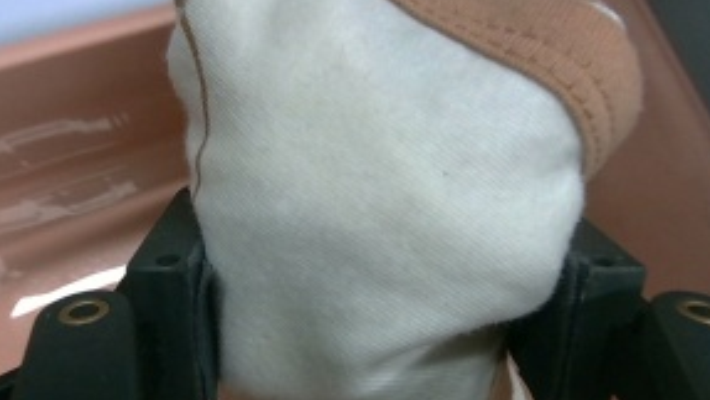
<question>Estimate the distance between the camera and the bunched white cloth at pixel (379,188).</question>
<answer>67 mm</answer>
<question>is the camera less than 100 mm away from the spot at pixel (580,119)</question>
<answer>Yes</answer>
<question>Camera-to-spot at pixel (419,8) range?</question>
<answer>66 mm</answer>
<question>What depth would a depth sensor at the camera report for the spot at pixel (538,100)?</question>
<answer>67 mm</answer>
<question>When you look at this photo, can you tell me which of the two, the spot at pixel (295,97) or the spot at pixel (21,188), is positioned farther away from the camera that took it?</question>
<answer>The spot at pixel (21,188)</answer>
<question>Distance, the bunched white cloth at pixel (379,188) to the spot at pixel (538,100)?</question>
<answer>22 mm</answer>
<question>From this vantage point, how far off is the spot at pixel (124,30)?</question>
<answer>112 mm</answer>
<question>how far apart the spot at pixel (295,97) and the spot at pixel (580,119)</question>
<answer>35 mm</answer>
